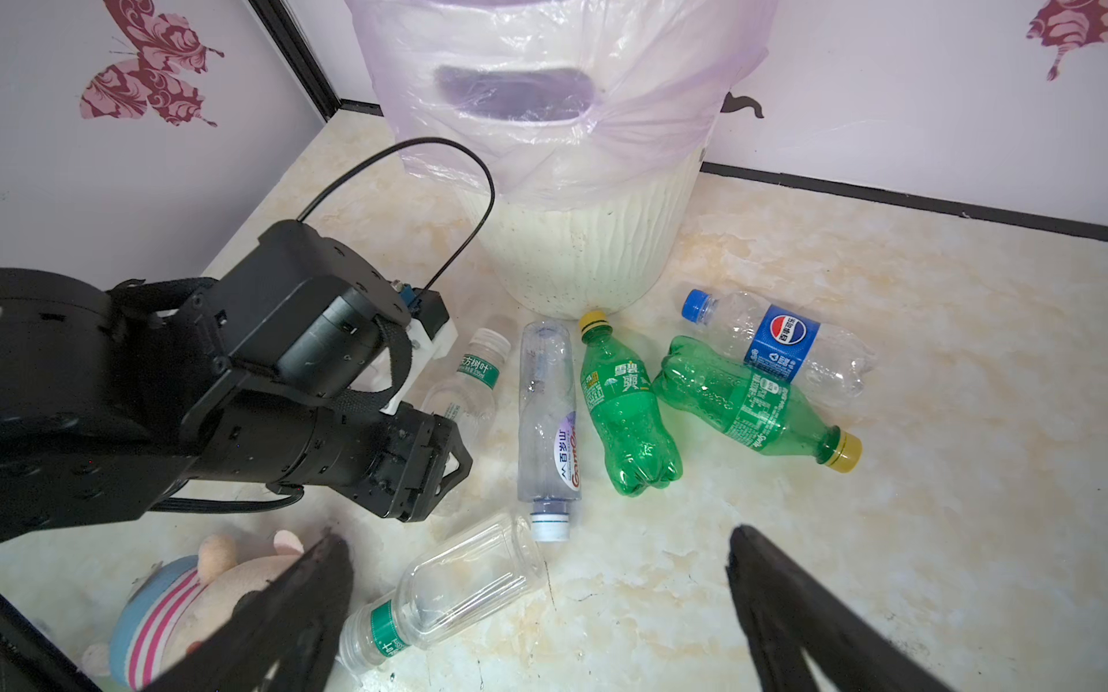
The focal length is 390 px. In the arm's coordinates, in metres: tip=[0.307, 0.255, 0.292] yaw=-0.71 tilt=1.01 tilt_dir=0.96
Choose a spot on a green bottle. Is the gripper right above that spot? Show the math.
Green bottle: at (740, 399)
Spot straight below the gripper: (584, 566)
Error right in the picture ≈ 0.138 m
Error up in the picture ≈ 0.109 m
Picture right, in the arm's axes = (cos(yaw), sin(yaw)) = (cos(-0.71), sin(-0.71)) = (0.758, -0.652)
Picture up, in the arm's axes = (-sin(yaw), cos(yaw)) = (0.652, 0.758)
Move = error right * picture right + error up * picture up = 0.138 * (0.758, -0.652) + 0.109 * (0.652, 0.758) = (0.176, -0.007) m
Goal = tip + move = (0.307, 0.255) + (0.176, -0.007) = (0.483, 0.248) m
Length of the move = sqrt(0.176^2 + (-0.007)^2) = 0.176 m
Lined up (within 0.02 m)? 0.176 >= 0.02, so no
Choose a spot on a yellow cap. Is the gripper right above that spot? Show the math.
Yellow cap: at (848, 452)
Spot straight below the gripper: (584, 566)
Error right in the picture ≈ 0.213 m
Error up in the picture ≈ 0.070 m
Picture right, in the arm's axes = (cos(yaw), sin(yaw)) = (cos(-0.71), sin(-0.71)) = (0.758, -0.652)
Picture up, in the arm's axes = (-sin(yaw), cos(yaw)) = (0.652, 0.758)
Move = error right * picture right + error up * picture up = 0.213 * (0.758, -0.652) + 0.070 * (0.652, 0.758) = (0.207, -0.086) m
Goal = tip + move = (0.307, 0.255) + (0.207, -0.086) = (0.514, 0.169) m
Length of the move = sqrt(0.207^2 + (-0.086)^2) = 0.224 m
Lined up (within 0.02 m)? 0.224 >= 0.02, so no
